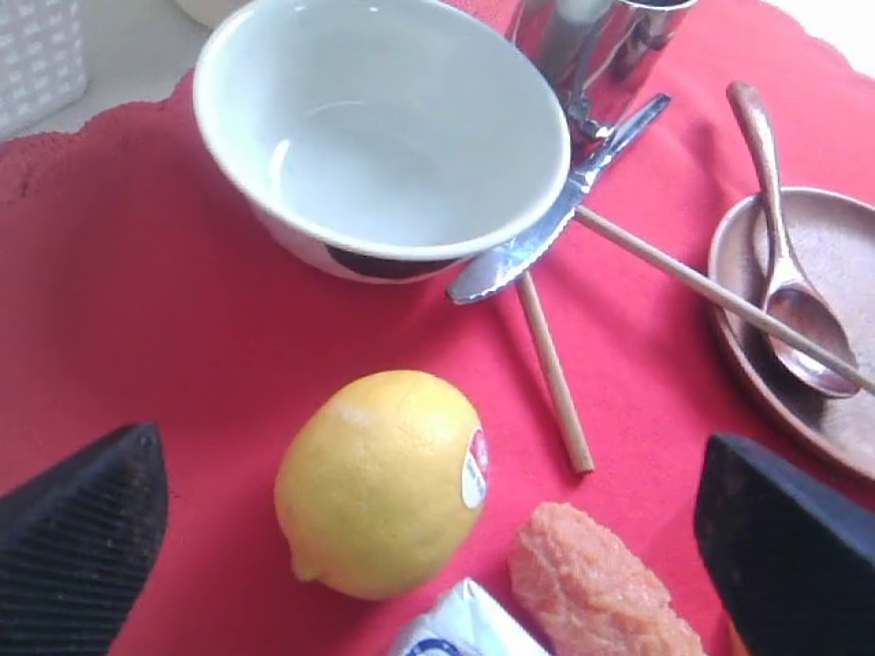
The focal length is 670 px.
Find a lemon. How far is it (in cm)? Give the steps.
Location: (380, 485)
Endpoints: (347, 594), (417, 372)
Span in pixels = sqrt((417 - 347)^2 + (594 - 372)^2) = 233 px
Real span ≈ 5.9 cm
Distance = focal length * real span / span in pixels = 670 * 5.9 / 233 = 17.0 cm
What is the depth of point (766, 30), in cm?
41.7
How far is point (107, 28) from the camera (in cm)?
29.2
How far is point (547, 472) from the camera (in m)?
0.23
